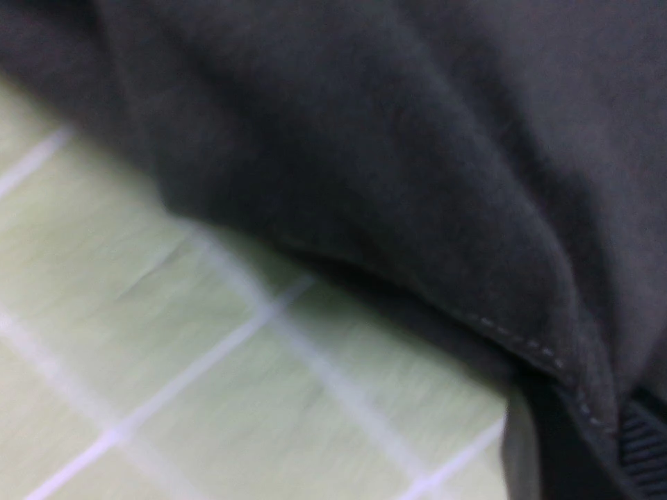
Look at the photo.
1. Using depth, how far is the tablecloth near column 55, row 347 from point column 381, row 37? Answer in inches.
3.7 inches.
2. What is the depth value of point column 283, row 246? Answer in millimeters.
135 millimeters.
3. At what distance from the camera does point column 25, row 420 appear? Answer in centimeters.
13.7 centimeters.
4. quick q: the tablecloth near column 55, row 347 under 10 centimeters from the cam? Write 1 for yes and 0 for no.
0
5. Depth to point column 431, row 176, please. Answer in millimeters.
128 millimeters.
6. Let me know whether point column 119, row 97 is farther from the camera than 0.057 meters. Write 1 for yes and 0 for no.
1
